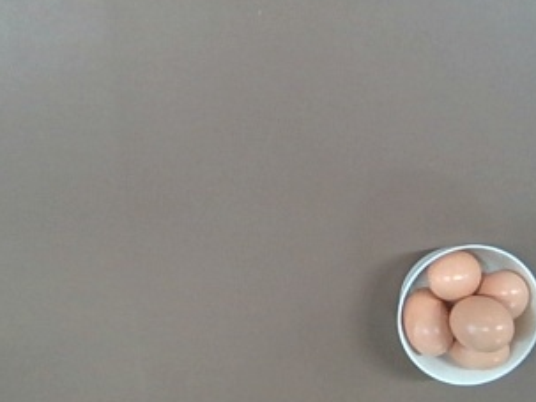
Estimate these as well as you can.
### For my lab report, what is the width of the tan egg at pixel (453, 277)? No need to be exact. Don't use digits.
five centimetres

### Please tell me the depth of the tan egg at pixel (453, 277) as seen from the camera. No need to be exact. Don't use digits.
fifty-five centimetres

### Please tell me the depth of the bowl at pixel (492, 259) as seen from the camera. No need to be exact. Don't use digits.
fifty-seven centimetres

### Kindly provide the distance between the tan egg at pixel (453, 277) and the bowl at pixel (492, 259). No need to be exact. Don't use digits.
five centimetres

